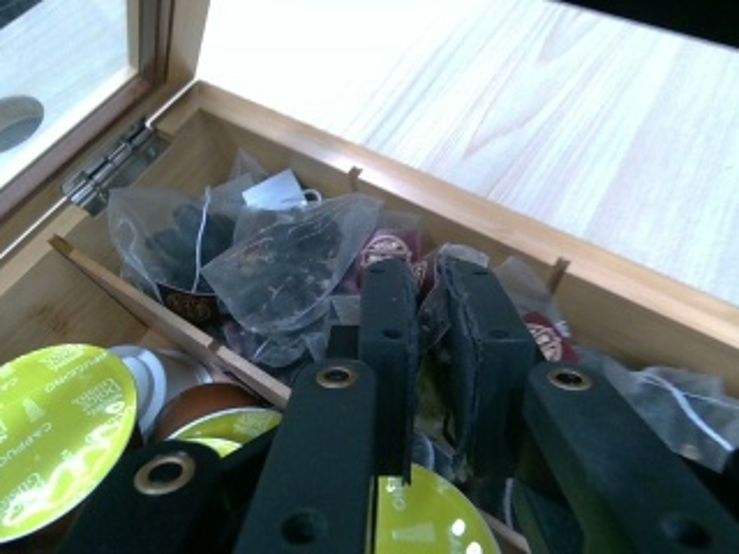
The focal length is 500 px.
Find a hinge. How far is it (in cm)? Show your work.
Location: (112, 171)
Edge pixels: (76, 203), (153, 134)
Span in the image = √((153 - 76)² + (203 - 134)²) = 103 px
Actual span ≈ 3.6 cm
Depth = focal length × actual span / span in the image = 500 × 3.6 / 103 = 17.5 cm
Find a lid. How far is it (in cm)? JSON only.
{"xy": [28, 439], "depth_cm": 12.7}
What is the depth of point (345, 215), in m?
0.165
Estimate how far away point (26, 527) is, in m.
0.114
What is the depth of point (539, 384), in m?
0.072
